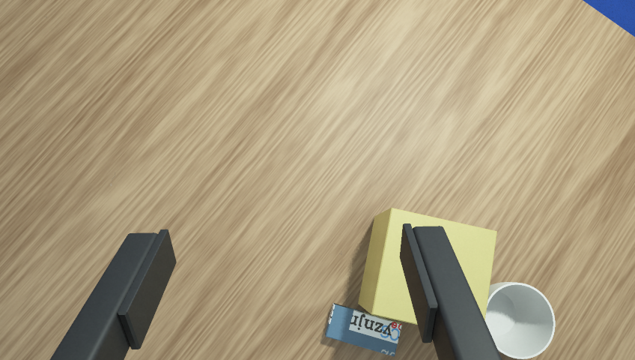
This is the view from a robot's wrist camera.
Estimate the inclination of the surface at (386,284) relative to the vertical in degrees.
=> 90 deg
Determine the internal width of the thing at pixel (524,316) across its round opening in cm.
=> 5.7 cm
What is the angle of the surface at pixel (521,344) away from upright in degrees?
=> 10 deg
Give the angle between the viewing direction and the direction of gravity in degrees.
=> 11 deg
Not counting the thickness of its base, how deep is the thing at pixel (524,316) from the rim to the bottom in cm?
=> 4.3 cm
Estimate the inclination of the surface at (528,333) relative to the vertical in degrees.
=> 13 deg
